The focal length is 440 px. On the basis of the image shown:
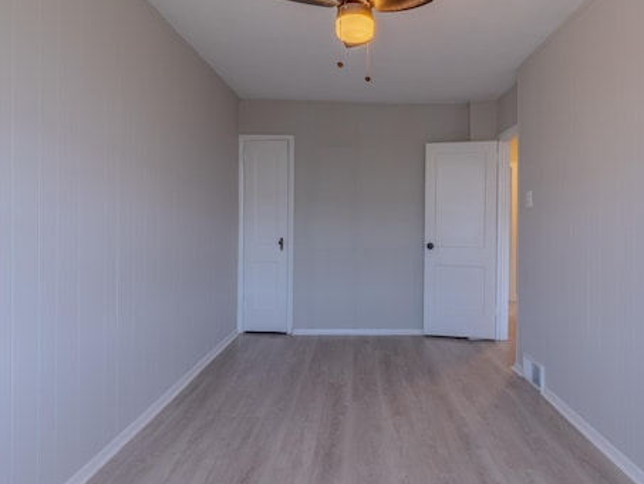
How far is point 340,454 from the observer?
240 cm

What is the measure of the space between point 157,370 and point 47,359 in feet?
3.62

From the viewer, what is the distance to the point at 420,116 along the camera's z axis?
4793mm

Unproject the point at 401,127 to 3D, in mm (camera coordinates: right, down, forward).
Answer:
(909, -1294, 4821)

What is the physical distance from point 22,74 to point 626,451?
3.16m

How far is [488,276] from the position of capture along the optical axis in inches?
176

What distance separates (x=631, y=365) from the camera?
202 cm

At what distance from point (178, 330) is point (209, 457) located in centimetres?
114

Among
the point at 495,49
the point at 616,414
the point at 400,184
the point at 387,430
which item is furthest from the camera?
the point at 400,184

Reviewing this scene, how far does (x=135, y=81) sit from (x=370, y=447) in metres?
2.46

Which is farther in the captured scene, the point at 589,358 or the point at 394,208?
the point at 394,208

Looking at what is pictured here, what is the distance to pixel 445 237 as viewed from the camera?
4.64 m

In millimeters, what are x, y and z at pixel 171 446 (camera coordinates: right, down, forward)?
(-808, 1114, 2589)

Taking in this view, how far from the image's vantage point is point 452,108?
4.75 metres

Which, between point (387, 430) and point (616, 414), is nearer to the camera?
point (616, 414)

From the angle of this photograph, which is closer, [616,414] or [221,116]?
[616,414]

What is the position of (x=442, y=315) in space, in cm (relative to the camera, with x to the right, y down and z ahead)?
(133, 79, 470)

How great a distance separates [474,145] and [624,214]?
260 cm

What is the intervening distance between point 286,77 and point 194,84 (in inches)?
34.9

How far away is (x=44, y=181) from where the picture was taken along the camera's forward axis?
193 cm

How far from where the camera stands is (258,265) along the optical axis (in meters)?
5.03

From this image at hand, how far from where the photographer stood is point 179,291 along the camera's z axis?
132 inches

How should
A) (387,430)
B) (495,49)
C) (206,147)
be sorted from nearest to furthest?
(387,430), (495,49), (206,147)
